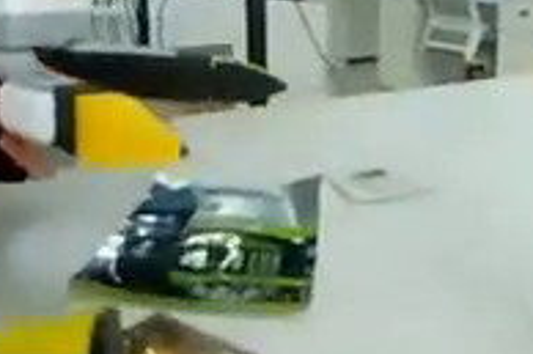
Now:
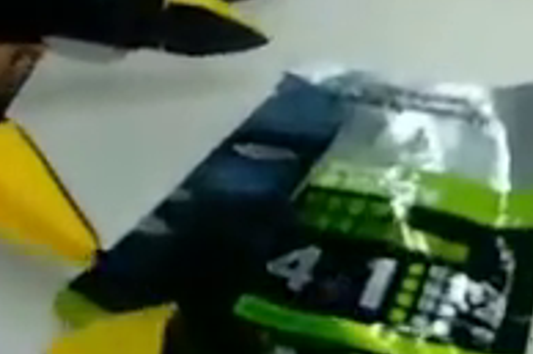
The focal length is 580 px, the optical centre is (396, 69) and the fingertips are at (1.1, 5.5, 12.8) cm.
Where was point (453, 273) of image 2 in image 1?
[273, 265]
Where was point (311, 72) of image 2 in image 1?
[170, 181]
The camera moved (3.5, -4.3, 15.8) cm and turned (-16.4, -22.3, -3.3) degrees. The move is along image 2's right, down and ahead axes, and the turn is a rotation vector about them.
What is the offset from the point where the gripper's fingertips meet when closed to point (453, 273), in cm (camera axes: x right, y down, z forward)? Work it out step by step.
In image 1: (273, 265)
Lens distortion: significant, but it mostly cancels in the depth
Without the rotation = (273, 265) rotated by (16.4, 22.3, 3.3) degrees = (498, 89)
Shift in y = 89 - 273 = -184 px
Pixels from centre = 89 - 69 = 20 px
Depth = (focal length · move down - pixels from centre · move ahead) / shift = (580 · (-4.3) - 20 · 15.8) / (-184) = (-2494 - 316) / (-184) = -2810 / (-184) = 15.3 cm
Right of the camera ≈ 1.6 cm
Down from the camera ≈ 5.6 cm
From the fingertips = (right, down, depth) - fingertips = (1.6, 5.6, 15.3) - (1.1, 5.5, 12.8) = (0.5, 0.1, 2.5) cm
Between the fingers? no
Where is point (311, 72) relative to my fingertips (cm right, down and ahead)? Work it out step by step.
In image 1: (170, 181)
Lens distortion: too large to triangulate
Depth by eye ≈ 26.1 cm
Right of the camera = (x - centre x) · depth / focal length = (311 - 396) · 26.1 / 580 = -3.8 cm
Down from the camera = (y - centre y) · depth / focal length = (72 - 69) · 26.1 / 580 = 0.1 cm
From the fingertips = (right, down, depth) - fingertips = (-3.8, 0.1, 26.1) - (1.1, 5.5, 12.8) = (-4.9, -5.4, 13.3) cm
Between the fingers? no
